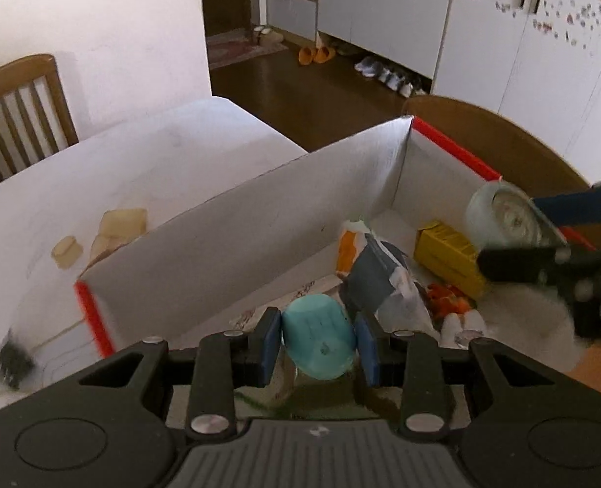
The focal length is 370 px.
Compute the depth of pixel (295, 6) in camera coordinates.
2.27 m
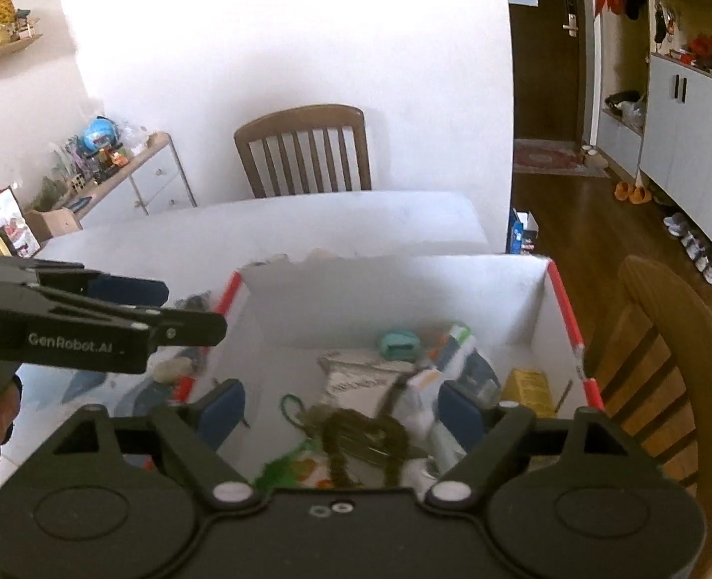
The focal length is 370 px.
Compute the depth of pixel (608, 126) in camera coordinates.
2.08 m
